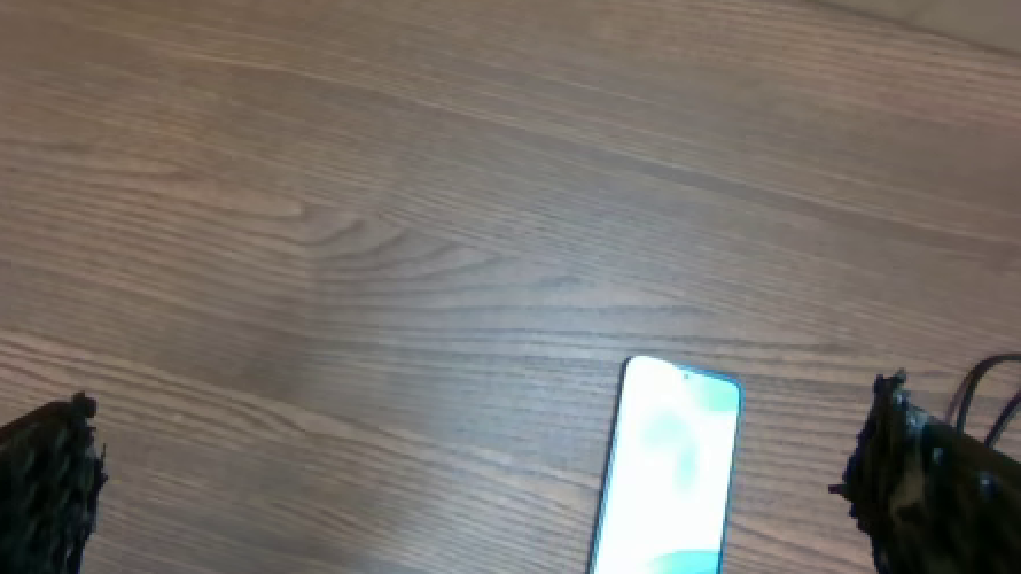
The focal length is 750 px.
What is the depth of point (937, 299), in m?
0.506
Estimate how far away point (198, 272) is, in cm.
47.0
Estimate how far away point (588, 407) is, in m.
0.466
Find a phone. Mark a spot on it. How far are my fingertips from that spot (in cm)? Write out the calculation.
Where the fingertips would meet: at (446, 447), depth: about 9.5 cm
Phone: at (673, 446), depth: about 45.7 cm
Ahead = object depth - fingertip depth = 45.7 - 9.5 = 36.2 cm
Right of the fingertips: about 13.6 cm
Down from the fingertips: about 12.8 cm
Total distance = sqrt(ahead^2 + right^2 + down^2) = sqrt(36.2^2 + 13.6^2 + 12.8^2) = 40.7 cm
